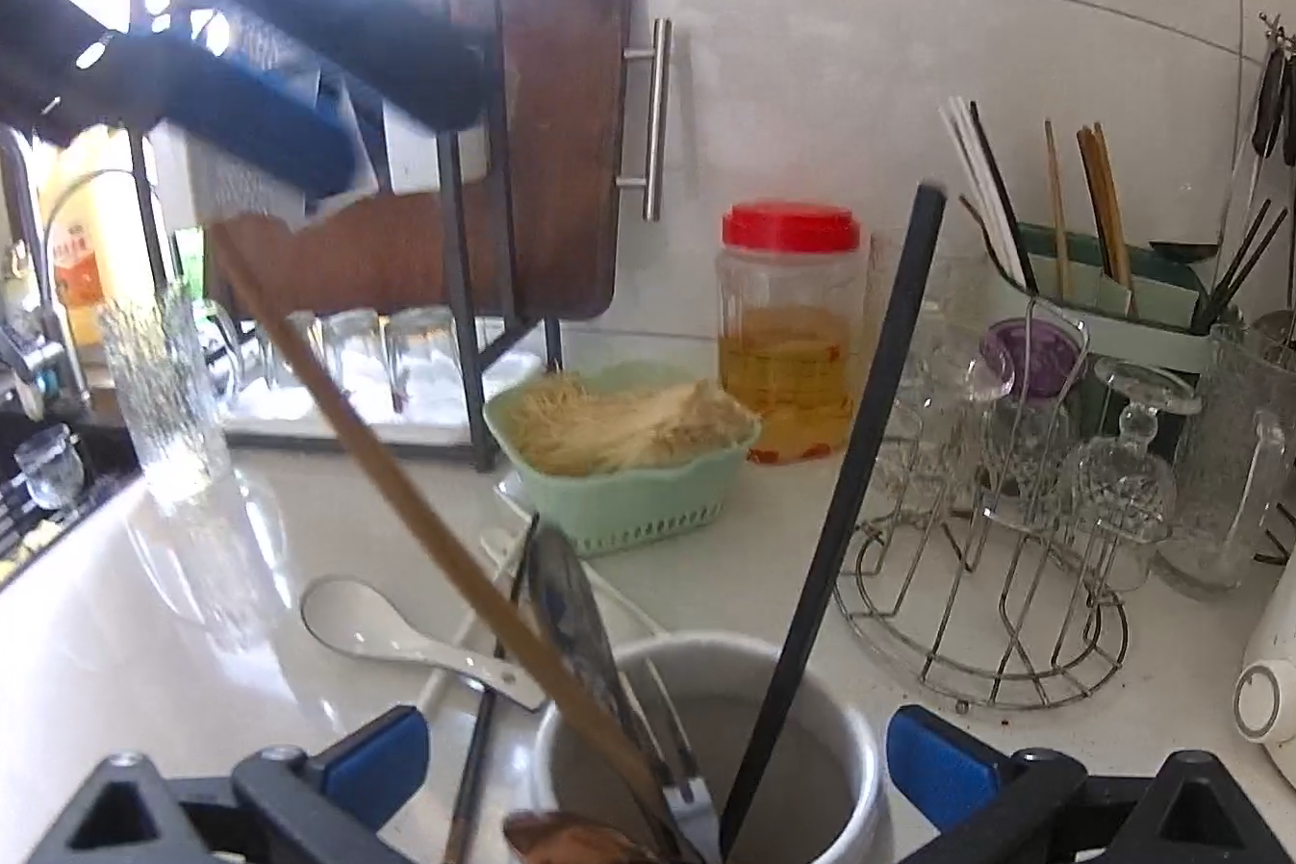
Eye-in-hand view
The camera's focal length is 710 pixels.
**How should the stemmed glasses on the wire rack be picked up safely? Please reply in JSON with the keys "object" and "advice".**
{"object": "stemmed glasses", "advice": "Lift one at a time with a gentle grip, easing it clear of the wire rack without knocking the other glasses."}

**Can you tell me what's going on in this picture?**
A gripper with blue-padded jaws is over a kitchen counter, facing a cup of utensils with glassware, a jar and a green basket behind it.

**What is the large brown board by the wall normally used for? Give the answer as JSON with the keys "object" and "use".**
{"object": "cutting board", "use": "providing a surface for chopping and slicing food"}

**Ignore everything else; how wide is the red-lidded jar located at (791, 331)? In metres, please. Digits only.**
0.096

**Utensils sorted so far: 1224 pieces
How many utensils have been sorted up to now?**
1224 pieces

